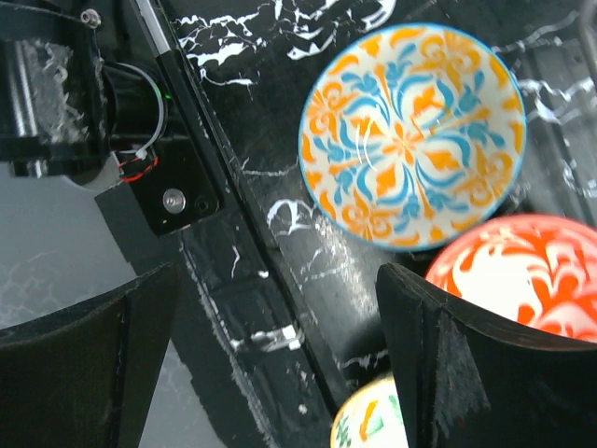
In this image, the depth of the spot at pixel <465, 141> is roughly 22.8 centimetres.
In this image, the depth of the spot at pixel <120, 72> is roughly 24.5 centimetres.
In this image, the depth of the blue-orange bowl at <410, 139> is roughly 24.2 centimetres.
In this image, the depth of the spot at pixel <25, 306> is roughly 37.2 centimetres.
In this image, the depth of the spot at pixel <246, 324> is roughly 31.8 centimetres.
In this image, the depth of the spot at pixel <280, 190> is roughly 28.2 centimetres.
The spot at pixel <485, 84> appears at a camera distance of 19.5 centimetres.
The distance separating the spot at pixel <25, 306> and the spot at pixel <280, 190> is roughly 30.2 centimetres.
